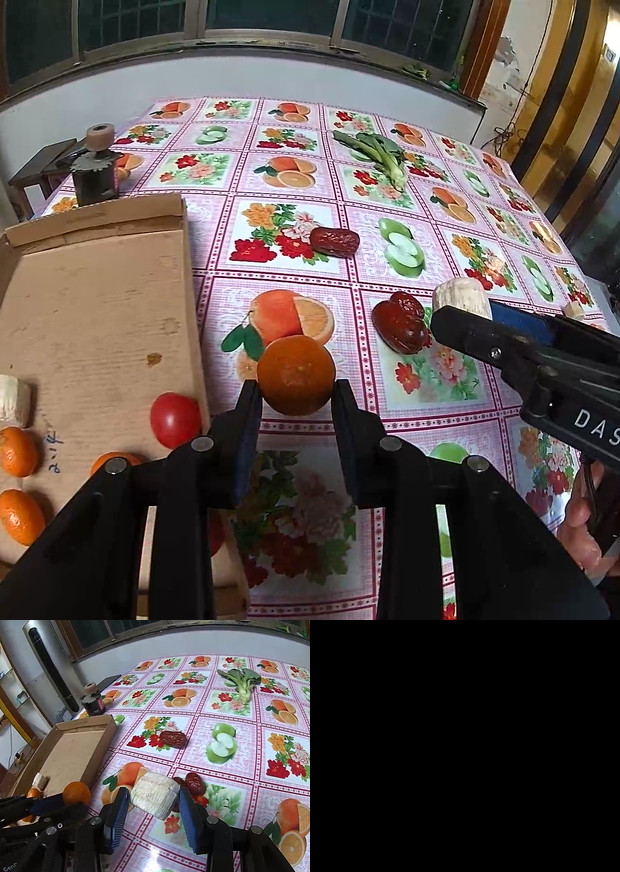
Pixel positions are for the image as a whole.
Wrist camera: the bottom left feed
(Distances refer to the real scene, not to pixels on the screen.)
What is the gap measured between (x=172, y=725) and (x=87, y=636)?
2.01 meters

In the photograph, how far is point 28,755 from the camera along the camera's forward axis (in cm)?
136.2

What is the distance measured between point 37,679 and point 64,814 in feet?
7.51

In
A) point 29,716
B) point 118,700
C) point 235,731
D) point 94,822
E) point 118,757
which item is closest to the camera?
point 94,822

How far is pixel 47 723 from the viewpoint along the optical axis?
172.8 cm

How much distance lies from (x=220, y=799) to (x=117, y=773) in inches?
6.55

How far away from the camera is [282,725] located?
214 mm

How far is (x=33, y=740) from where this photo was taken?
61.98 inches

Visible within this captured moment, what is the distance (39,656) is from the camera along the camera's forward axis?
46.77 inches

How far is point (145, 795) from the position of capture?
0.10 metres

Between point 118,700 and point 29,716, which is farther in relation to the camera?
point 29,716

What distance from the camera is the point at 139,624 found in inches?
49.07

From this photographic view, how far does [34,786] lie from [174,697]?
387 mm

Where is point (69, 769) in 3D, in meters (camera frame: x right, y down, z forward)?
(-0.179, 0.047, 0.283)

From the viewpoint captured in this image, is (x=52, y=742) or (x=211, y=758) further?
(x=52, y=742)

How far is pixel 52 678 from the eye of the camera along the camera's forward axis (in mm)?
1434

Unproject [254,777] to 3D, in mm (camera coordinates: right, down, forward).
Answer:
(137, 42, 177)
